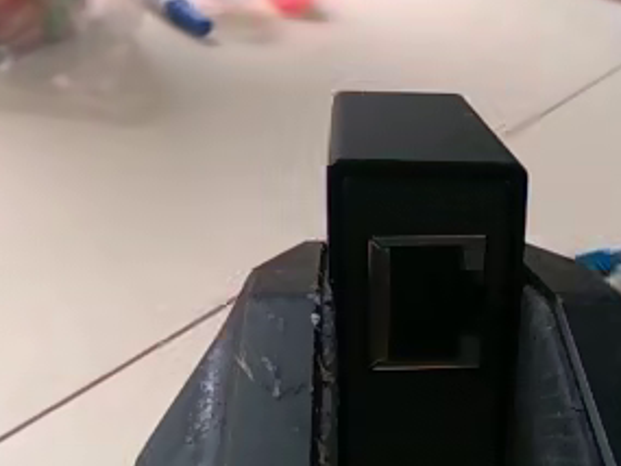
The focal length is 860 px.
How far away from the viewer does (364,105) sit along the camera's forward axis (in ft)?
0.34

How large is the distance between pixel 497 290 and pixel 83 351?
6.84 inches

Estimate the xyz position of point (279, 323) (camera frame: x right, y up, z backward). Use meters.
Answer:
(-0.003, -0.008, -0.076)

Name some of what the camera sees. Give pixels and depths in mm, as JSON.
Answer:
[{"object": "small black box", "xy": [423, 364], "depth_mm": 84}]

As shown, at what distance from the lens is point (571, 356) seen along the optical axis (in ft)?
0.23

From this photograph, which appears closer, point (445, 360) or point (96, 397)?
point (445, 360)

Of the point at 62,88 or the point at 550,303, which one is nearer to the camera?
the point at 550,303

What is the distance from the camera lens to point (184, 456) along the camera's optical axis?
0.215ft

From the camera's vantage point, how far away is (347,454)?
86mm

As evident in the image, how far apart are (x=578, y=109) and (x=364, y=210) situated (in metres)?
0.39

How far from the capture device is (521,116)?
1.379 feet

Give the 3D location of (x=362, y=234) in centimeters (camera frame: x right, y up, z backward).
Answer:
(0.5, 0.0, -8.2)

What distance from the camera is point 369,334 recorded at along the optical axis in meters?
0.08

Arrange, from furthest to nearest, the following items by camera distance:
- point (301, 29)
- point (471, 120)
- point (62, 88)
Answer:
point (301, 29), point (62, 88), point (471, 120)

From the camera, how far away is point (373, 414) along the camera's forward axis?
0.09 metres

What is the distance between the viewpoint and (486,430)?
86 mm

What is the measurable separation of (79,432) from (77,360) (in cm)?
2.5

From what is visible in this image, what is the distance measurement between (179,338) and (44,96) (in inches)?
6.04
